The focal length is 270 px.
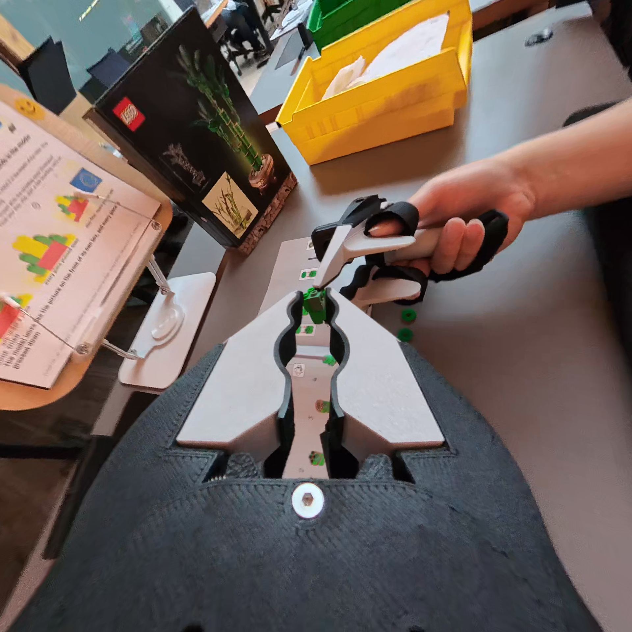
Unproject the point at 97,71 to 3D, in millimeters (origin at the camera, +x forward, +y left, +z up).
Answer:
(2337, 1922, 2154)

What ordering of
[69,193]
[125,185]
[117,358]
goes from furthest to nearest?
[117,358], [125,185], [69,193]

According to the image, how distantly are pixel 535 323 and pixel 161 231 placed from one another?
1.579 ft

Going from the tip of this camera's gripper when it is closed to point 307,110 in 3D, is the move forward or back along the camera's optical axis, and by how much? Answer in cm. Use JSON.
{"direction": "forward", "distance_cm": 28.0}

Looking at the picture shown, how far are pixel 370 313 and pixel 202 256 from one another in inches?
16.09

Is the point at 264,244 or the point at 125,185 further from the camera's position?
the point at 264,244

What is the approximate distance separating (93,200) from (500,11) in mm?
778

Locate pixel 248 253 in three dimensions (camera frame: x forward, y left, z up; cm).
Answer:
(48.8, 12.4, 11.5)

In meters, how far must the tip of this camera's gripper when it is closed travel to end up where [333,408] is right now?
0.089

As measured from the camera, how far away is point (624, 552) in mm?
167

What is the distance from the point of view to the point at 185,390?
0.254ft

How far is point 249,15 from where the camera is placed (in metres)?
3.445

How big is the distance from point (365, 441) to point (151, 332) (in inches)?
20.86

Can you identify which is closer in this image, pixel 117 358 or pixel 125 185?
pixel 125 185

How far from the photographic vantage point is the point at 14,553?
1.434 meters

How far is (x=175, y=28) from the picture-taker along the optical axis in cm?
32.3

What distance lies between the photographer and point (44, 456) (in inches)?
54.65

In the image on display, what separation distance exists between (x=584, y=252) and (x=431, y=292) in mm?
139

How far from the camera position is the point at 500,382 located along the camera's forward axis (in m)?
0.236

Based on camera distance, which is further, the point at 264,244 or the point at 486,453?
the point at 264,244

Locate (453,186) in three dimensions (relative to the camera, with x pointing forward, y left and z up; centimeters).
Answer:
(20.1, -10.5, 9.9)

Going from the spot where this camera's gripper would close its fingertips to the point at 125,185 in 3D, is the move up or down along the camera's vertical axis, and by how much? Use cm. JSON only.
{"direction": "up", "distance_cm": 17.2}

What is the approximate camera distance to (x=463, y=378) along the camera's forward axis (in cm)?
25.0

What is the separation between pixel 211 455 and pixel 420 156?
48.9 centimetres

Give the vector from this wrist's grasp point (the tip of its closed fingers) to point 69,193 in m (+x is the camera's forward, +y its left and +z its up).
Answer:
(0.183, 0.312, 0.141)

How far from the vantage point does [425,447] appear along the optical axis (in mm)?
63

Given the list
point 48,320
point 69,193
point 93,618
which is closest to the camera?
point 93,618
